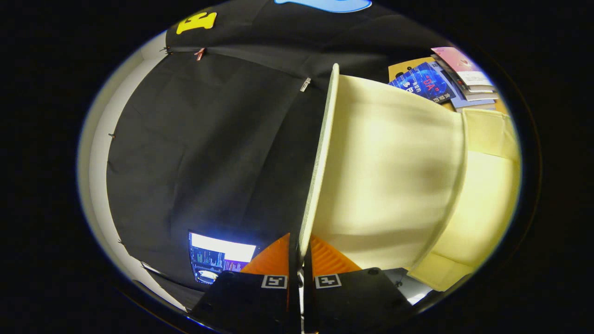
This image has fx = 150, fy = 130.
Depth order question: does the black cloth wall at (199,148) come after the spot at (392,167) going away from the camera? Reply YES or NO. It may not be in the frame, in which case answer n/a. YES
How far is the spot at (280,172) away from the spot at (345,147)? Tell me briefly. It's about 618 mm.
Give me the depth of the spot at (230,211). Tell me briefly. Depth: 696 mm.
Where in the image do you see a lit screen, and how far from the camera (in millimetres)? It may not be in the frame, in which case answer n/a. (218,260), 597 mm
